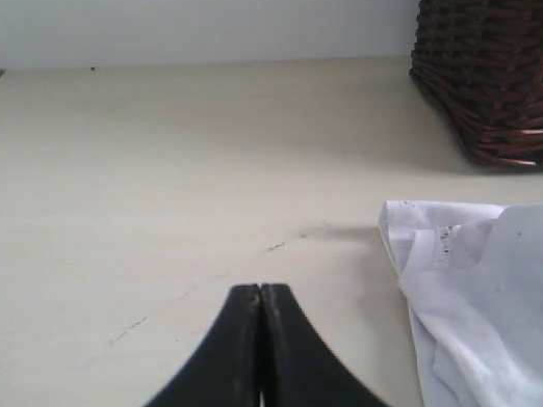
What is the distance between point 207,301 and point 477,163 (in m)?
0.27

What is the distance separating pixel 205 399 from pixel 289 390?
0.01 meters

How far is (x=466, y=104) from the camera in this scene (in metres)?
0.47

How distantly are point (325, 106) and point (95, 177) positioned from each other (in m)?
0.26

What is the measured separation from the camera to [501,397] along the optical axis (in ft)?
0.80

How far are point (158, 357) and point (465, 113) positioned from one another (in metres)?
0.34

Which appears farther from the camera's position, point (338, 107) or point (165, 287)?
point (338, 107)

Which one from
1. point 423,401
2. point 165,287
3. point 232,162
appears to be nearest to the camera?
point 423,401

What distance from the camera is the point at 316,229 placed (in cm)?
38.5

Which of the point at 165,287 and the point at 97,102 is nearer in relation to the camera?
the point at 165,287

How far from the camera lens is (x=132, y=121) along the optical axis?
54.0 cm

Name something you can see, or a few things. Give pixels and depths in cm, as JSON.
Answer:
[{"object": "white T-shirt", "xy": [507, 314], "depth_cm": 28.7}]

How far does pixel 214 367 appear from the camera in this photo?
0.267 feet

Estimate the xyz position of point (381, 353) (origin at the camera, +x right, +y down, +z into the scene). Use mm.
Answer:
(60, 83, 290)

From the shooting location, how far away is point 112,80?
0.63 metres

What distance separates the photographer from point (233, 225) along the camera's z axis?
15.40 inches

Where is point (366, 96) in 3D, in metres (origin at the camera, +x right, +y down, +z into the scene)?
(0.107, -0.121, 0.577)

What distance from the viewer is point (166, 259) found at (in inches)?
14.26
